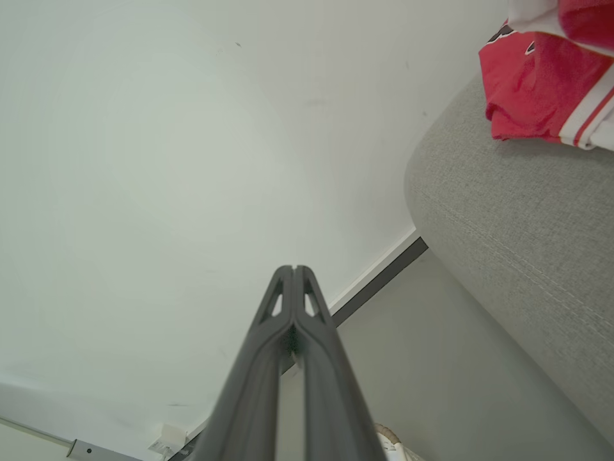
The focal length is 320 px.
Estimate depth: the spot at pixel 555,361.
204 millimetres
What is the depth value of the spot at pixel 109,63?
487 millimetres
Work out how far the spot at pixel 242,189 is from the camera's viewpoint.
610 millimetres
